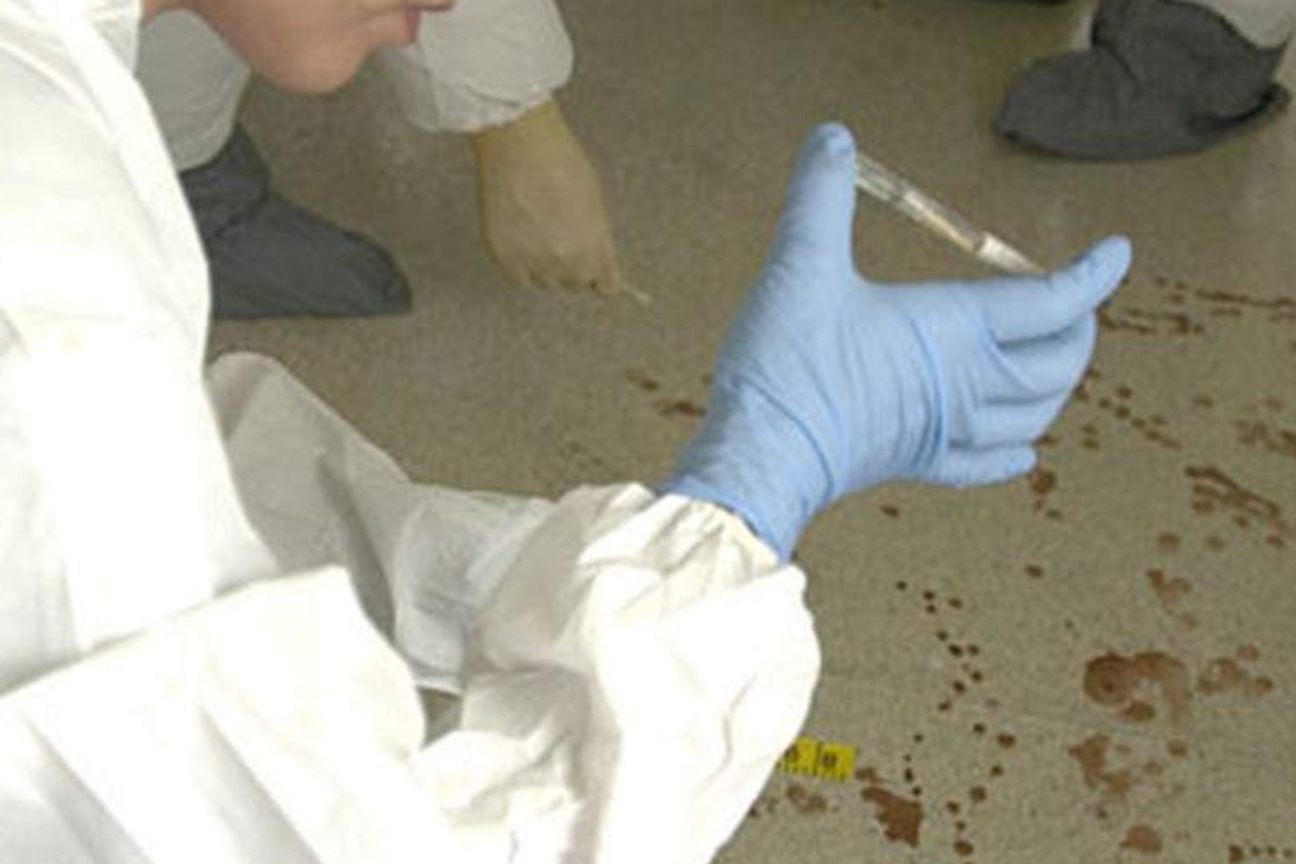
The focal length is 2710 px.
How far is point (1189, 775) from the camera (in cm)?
129.0
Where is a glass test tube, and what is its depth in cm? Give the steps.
Position in the image: (940, 218)
Opposite edges: (859, 168), (1041, 273)
Size in the image = sqrt((1041 - 859)^2 + (273 - 168)^2) = 210 px
Real size ≈ 8.2 cm
Distance from the camera = focal length * real size / size in the image = 2710 * 8.2 / 210 = 105.8 cm
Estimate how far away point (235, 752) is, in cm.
71.0
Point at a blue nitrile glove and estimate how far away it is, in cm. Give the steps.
Position in the image: (880, 367)
Opposite edges: (662, 488), (1122, 277)
Size in the image = sqrt((1122 - 662)^2 + (488 - 277)^2) = 506 px
Real size ≈ 18.2 cm
Distance from the camera = focal length * real size / size in the image = 2710 * 18.2 / 506 = 97.5 cm
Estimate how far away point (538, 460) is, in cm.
141.9
